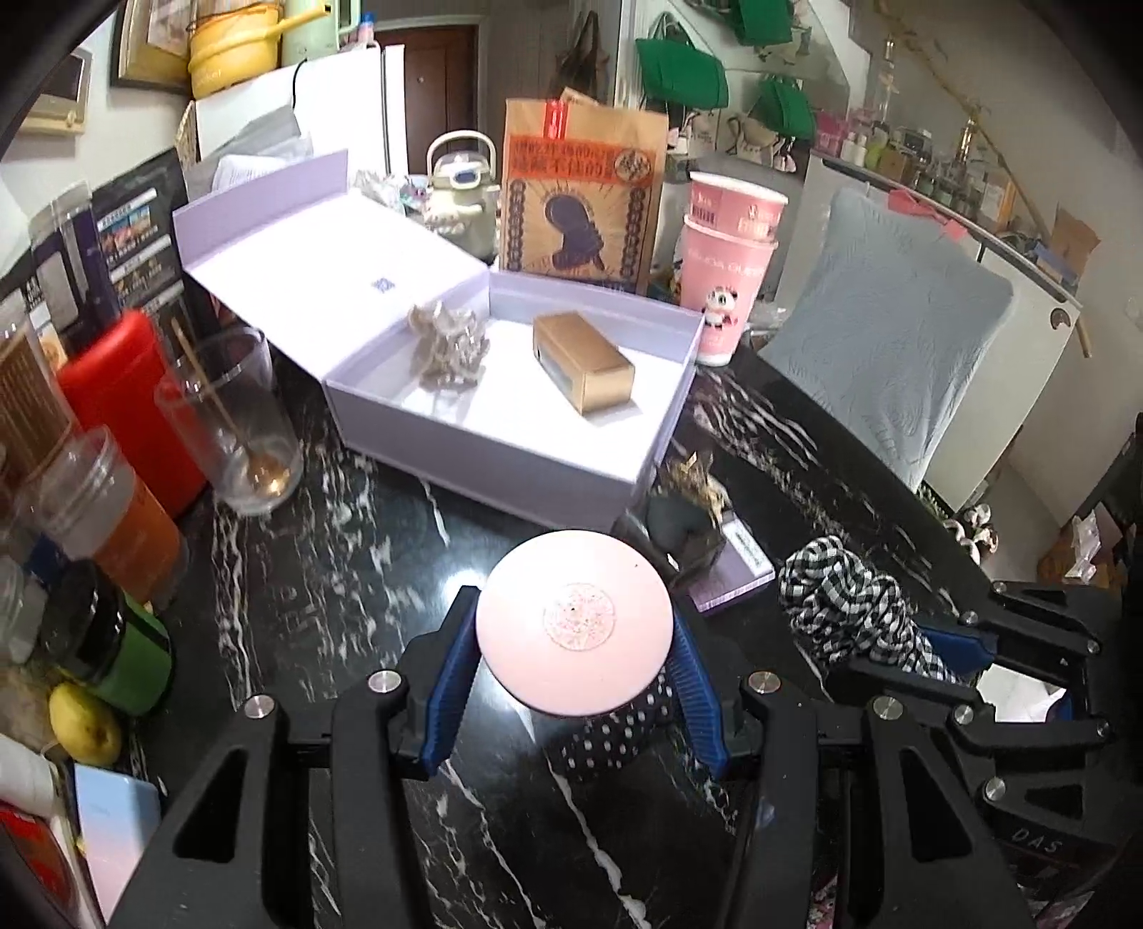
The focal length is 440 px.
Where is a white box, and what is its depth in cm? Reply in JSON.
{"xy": [307, 259], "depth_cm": 30.4}
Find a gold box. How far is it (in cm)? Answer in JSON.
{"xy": [585, 366], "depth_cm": 31.1}
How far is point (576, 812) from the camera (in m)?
0.16
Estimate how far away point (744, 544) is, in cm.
24.3
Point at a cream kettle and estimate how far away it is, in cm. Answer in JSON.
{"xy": [462, 191], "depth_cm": 47.2}
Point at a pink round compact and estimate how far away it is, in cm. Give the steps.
Pixel: (573, 614)
Edges: (476, 623), (672, 623)
Apparent size = 672 − 476 = 196 px
Real size ≈ 4.9 cm
Distance from the camera = focal length × real size / apparent size = 440 × 4.9 / 196 = 11.0 cm
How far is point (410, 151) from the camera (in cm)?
269.8
